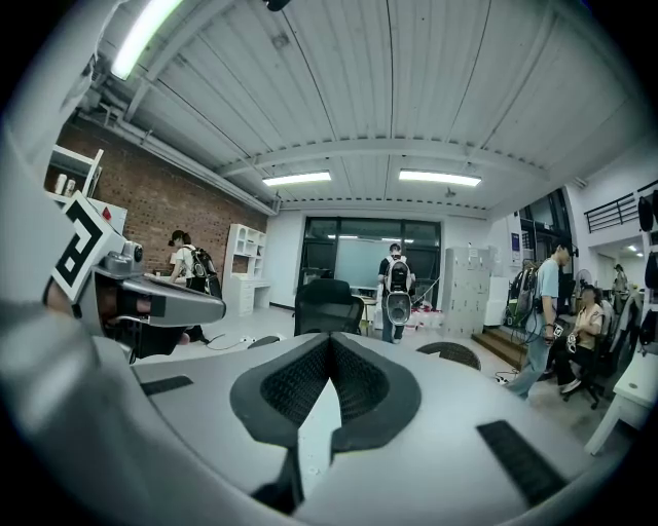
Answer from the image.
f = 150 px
Between the spot at (436,160) and the black office chair at (329,307), the one lying at greater depth is the spot at (436,160).
The estimated distance from the spot at (465,229) to the black office chair at (329,307) is 3.71 metres.
The image puts the spot at (238,314) at a depth of 2.71 metres.
A straight line from the spot at (440,224) to the spot at (446,262) would be 1.01 metres long.
Seen from the camera, the spot at (465,229) lies at a depth of 2.91 metres.
